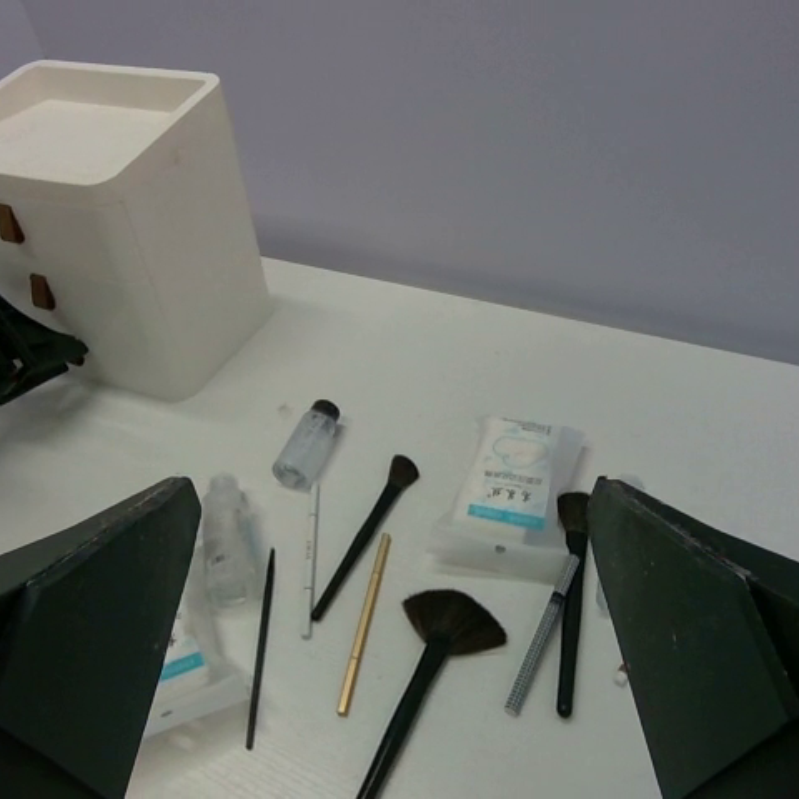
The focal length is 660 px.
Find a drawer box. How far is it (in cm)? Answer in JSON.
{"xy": [112, 217], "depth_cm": 55.7}
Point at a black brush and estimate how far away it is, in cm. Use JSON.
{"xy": [375, 525], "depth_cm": 56.2}
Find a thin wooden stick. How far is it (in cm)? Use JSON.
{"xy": [367, 625], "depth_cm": 49.6}
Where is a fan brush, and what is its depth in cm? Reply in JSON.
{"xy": [448, 621], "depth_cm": 48.9}
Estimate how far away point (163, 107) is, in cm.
67.3
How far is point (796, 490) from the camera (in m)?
0.563
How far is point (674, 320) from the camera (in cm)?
74.6
